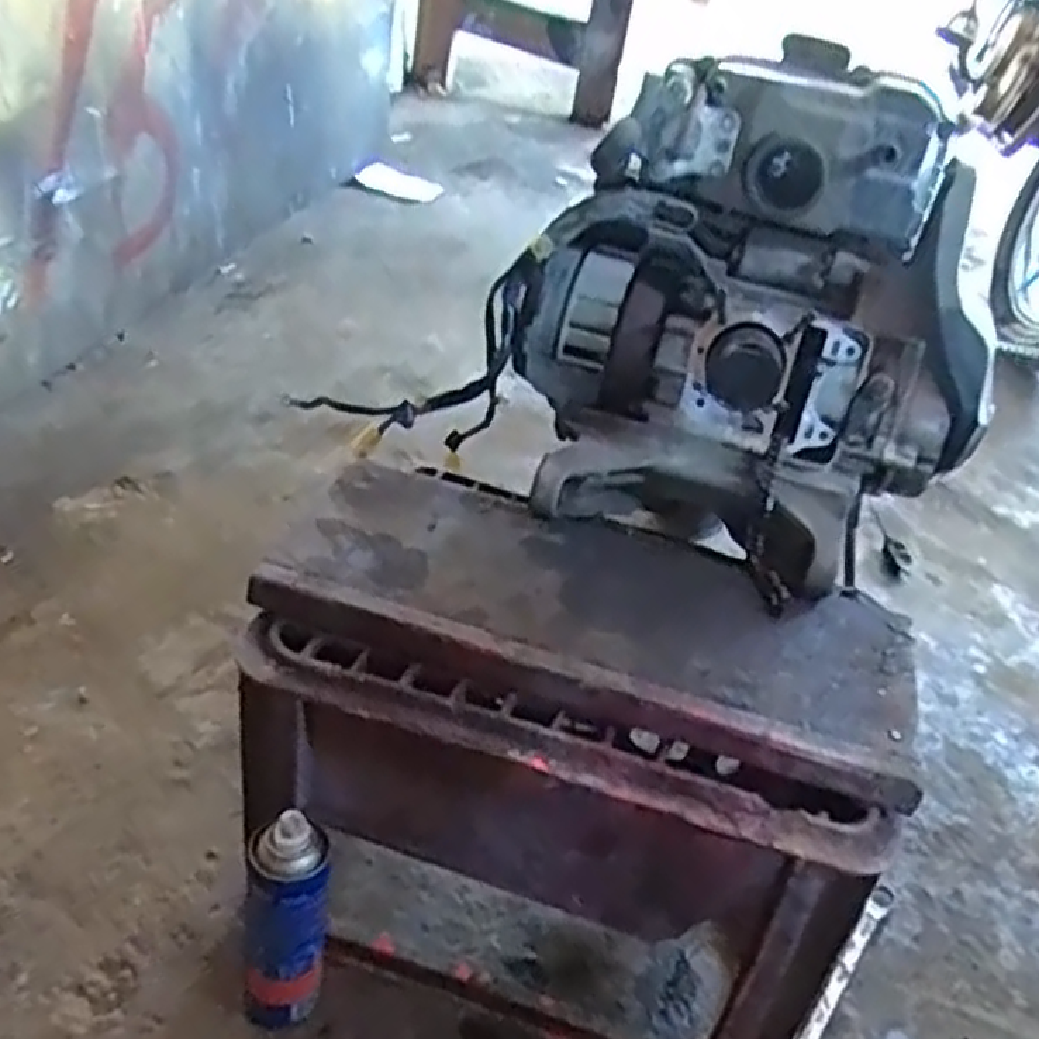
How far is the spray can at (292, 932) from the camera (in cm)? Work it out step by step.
Edge pixels: (291, 808), (281, 1027)
True size ≈ 14.5 cm
Size in pixels = √((291 - 281)² + (1027 - 808)²) = 219 px
Focal length ≈ 990 px
Distance from the camera = focal length × true size / size in pixels = 990 × 14.5 / 219 = 65.5 cm
